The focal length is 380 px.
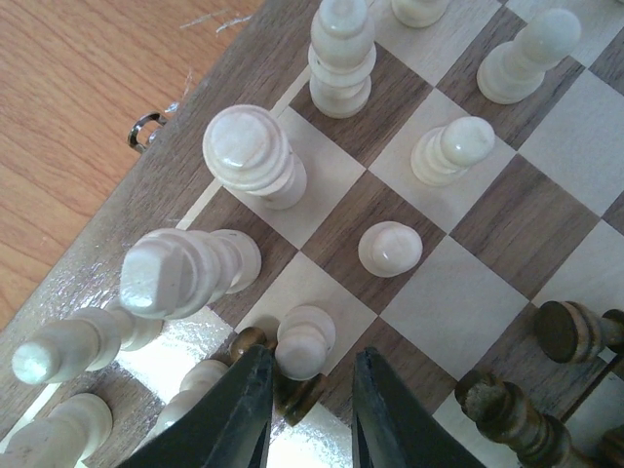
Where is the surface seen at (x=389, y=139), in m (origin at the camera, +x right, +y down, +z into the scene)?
(0.023, -0.027, 0.110)

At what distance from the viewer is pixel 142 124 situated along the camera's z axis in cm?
11.7

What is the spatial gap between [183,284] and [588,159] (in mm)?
113

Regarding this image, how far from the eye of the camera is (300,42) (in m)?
0.112

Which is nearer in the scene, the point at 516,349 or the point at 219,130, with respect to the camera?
the point at 219,130

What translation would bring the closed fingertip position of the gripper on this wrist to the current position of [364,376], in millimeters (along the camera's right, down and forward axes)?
(9, -3, -17)

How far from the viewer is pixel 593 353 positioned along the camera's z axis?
92mm

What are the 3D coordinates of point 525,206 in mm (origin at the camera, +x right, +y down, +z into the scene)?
(61, -7, 108)

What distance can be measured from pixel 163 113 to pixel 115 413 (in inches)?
4.00

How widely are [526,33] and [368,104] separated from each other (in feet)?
0.137

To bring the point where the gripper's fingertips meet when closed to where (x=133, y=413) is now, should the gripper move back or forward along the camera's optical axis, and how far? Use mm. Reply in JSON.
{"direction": "forward", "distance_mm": 18}

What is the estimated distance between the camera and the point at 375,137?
11.1 cm

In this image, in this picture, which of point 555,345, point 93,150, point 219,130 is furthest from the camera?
point 93,150

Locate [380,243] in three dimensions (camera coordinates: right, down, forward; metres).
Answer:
(0.015, 0.002, 0.084)

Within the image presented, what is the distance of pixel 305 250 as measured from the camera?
11.1 centimetres

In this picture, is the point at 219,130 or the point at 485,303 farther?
the point at 485,303

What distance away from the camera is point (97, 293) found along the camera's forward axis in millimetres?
115

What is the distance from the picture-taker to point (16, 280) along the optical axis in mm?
142

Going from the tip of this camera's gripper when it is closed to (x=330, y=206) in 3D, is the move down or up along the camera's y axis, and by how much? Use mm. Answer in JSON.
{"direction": "up", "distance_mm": 40}

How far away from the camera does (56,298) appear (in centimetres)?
11.5

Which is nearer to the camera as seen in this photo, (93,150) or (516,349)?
(516,349)

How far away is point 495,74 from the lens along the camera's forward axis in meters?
0.101

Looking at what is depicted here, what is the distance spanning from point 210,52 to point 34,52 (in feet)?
0.220

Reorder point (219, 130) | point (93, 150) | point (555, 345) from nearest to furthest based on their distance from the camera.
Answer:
point (219, 130) → point (555, 345) → point (93, 150)

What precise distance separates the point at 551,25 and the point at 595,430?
107 mm

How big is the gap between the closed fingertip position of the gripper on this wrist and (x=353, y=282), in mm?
26

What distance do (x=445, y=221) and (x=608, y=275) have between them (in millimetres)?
48
